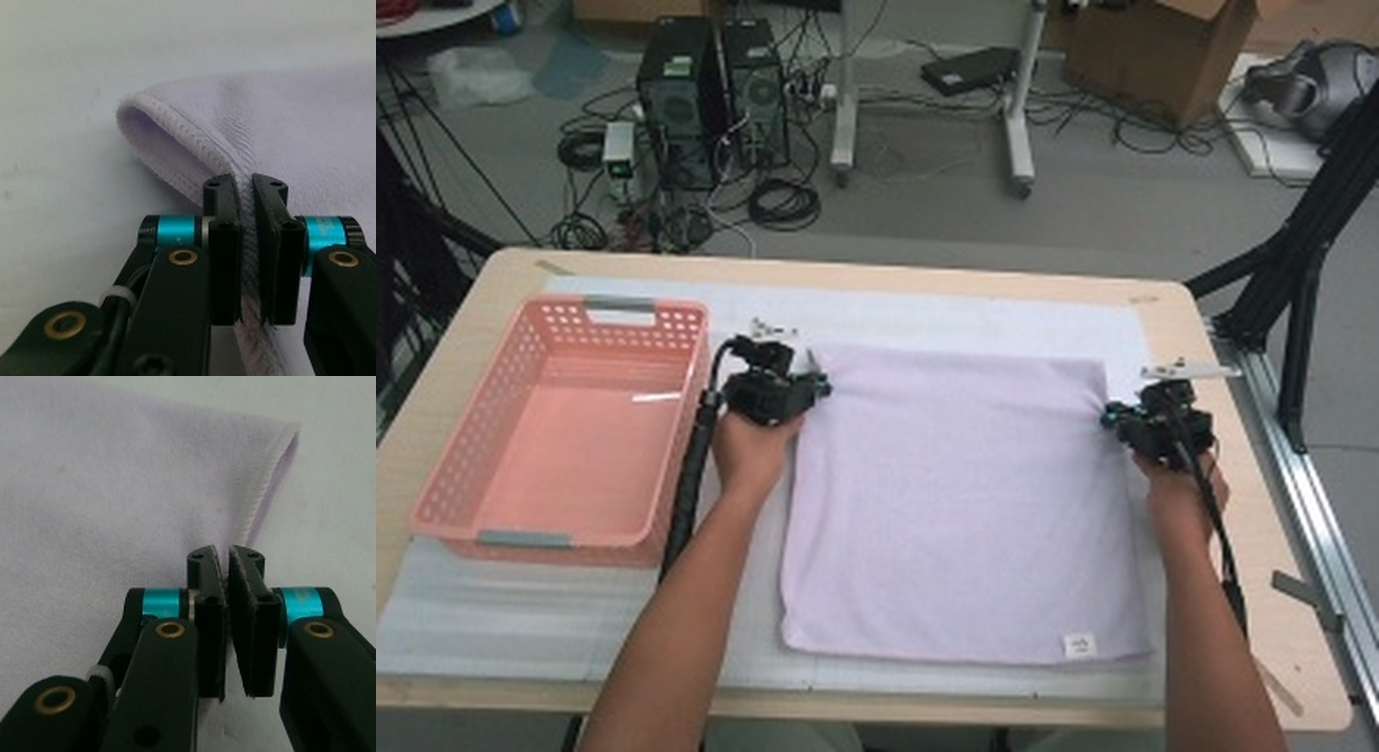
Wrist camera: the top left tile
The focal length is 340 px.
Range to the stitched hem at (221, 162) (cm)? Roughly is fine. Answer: ~11 cm
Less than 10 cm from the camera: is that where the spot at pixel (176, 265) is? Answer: Yep
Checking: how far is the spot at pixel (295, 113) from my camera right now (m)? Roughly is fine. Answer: ~0.17 m
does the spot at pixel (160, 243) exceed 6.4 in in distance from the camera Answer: Nope
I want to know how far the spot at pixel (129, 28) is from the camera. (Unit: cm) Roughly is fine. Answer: ~19 cm
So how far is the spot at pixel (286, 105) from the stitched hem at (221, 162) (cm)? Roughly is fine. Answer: ~9 cm
